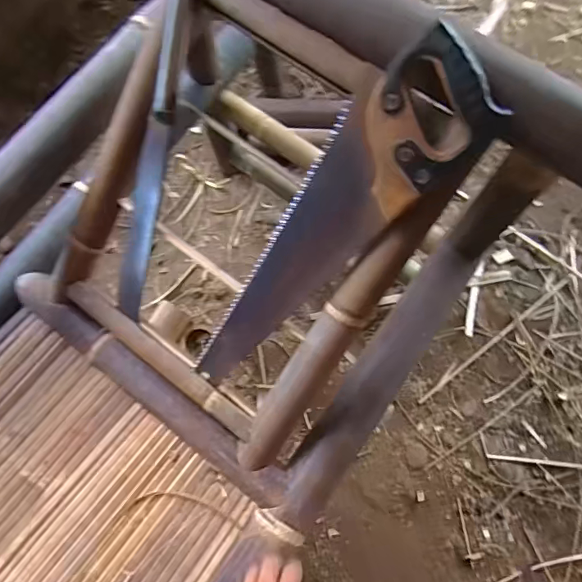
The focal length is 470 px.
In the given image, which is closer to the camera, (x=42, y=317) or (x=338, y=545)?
(x=42, y=317)

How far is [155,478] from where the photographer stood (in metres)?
0.637

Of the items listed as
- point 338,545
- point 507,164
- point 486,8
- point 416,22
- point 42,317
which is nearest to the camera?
point 416,22

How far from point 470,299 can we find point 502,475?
35.3 centimetres

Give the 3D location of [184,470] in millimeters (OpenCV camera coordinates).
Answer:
(-144, 242, 639)

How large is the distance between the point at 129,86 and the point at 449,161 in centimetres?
40.0

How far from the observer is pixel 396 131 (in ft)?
1.506

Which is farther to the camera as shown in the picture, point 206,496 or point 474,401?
point 474,401

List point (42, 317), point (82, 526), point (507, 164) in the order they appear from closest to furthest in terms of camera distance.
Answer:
point (507, 164) → point (82, 526) → point (42, 317)

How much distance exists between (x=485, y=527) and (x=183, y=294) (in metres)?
0.766

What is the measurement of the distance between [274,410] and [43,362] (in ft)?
1.147

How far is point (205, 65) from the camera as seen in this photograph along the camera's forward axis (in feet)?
2.472

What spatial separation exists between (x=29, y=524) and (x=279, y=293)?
44.9 cm

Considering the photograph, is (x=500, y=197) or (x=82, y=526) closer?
(x=500, y=197)

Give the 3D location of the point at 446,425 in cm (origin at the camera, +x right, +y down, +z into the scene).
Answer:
(31.2, 27.1, 95.1)

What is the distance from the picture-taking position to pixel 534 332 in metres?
0.986

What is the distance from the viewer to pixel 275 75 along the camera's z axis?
1049 millimetres

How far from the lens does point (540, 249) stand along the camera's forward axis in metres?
1.020

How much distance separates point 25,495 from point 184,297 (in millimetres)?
503

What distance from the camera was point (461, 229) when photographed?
2.170 ft

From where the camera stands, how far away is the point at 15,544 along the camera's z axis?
0.611 metres

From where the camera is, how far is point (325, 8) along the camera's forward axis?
0.493m

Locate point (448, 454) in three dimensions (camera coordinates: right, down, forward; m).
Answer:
(0.311, 0.322, 0.932)
